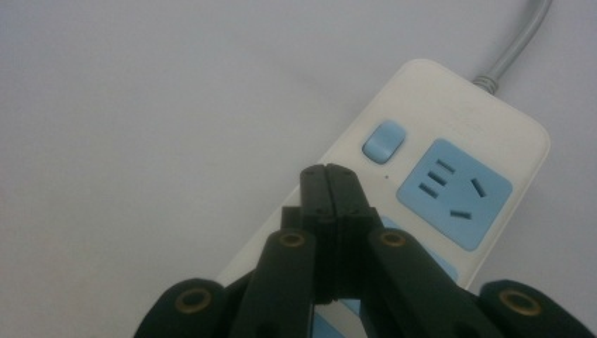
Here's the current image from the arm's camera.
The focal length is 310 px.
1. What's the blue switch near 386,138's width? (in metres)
approximately 0.011 m
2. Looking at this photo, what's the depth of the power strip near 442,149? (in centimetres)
approximately 12.4 cm
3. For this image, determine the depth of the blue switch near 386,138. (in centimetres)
approximately 12.6 cm
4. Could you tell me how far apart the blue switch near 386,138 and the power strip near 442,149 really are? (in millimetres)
approximately 23 mm
